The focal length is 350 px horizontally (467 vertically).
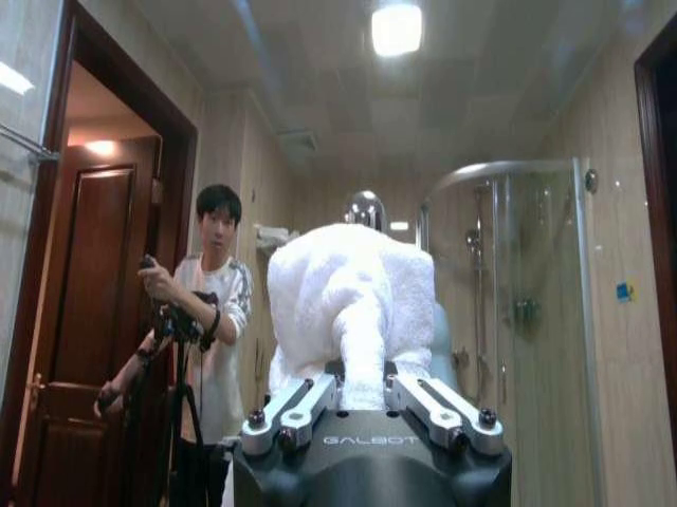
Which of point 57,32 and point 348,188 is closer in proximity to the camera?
point 57,32

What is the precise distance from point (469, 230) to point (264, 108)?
1711 mm

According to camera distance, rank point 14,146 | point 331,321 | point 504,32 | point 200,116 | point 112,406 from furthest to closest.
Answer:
point 200,116 → point 504,32 → point 112,406 → point 14,146 → point 331,321

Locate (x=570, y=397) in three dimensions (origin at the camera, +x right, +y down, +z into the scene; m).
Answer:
(1.294, 0.595, 1.902)

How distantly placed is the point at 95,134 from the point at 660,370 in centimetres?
299.4

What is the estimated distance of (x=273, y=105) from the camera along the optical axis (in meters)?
2.216

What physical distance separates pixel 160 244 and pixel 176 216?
0.150 m

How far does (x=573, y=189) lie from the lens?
1.933 metres

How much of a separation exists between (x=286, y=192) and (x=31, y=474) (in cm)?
200.6

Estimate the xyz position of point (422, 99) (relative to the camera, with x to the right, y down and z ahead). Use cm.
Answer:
(50.8, -74.0, 212.6)

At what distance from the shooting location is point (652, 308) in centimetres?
138.0

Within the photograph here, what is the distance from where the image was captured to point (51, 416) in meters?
1.830

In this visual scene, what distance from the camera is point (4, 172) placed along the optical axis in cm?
109.7

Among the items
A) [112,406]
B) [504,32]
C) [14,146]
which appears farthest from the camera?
[504,32]

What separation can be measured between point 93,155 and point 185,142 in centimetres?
57.9

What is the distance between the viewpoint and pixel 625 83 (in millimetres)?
1570

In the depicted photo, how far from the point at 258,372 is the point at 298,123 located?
1.319 meters

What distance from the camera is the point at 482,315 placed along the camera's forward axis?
2.621 meters

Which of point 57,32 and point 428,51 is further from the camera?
point 428,51

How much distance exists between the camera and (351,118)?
2.321m

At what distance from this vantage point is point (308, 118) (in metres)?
2.338

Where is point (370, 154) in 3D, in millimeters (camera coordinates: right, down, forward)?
(234, -613, 2709)

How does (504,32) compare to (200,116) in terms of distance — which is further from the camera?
(200,116)
